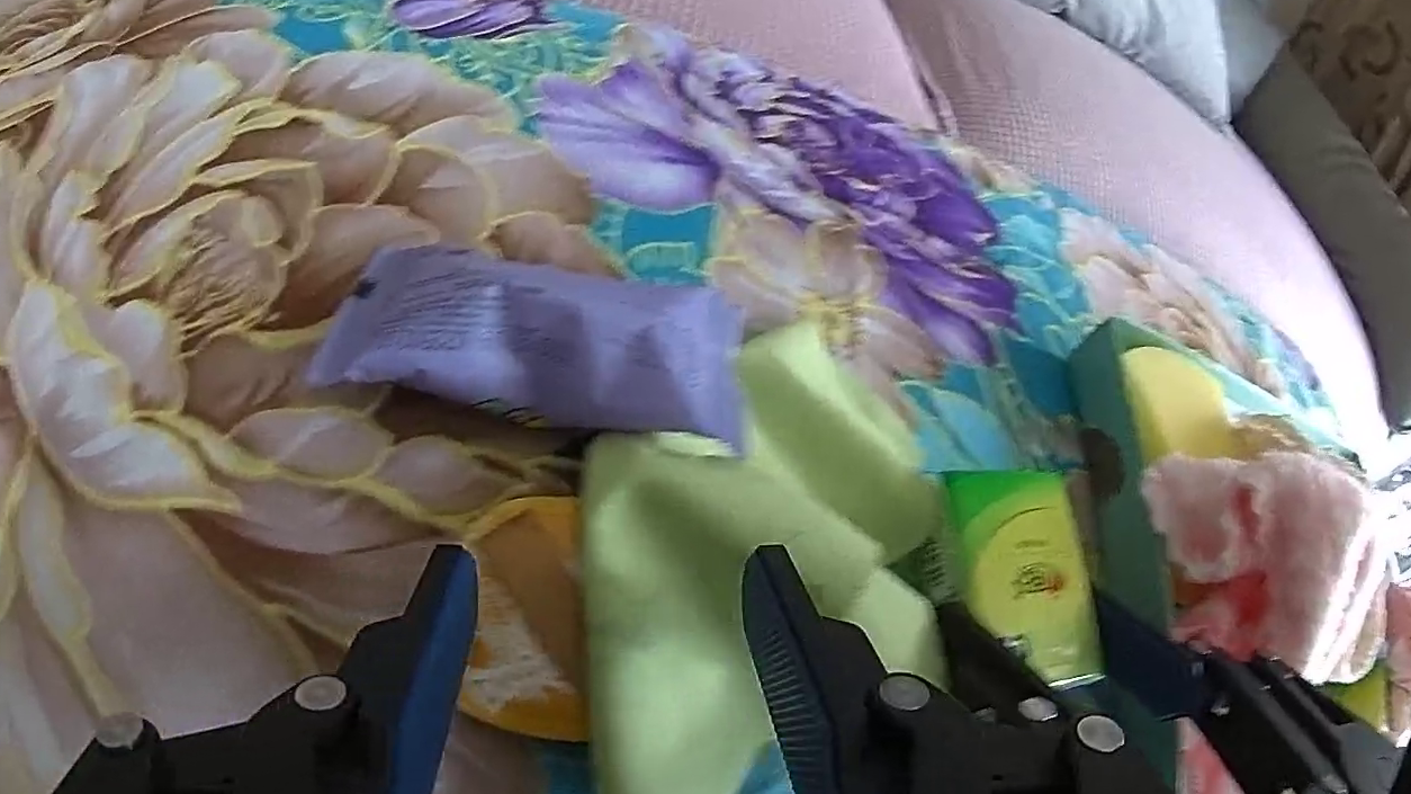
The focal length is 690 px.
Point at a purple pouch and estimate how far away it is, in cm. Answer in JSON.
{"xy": [553, 346], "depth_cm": 14.7}
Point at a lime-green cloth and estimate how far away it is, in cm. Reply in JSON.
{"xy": [677, 518], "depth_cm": 13.6}
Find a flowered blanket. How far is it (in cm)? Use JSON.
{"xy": [28, 478], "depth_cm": 13.0}
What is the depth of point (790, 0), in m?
0.37
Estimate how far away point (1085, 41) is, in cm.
50.9
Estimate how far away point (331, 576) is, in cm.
14.0
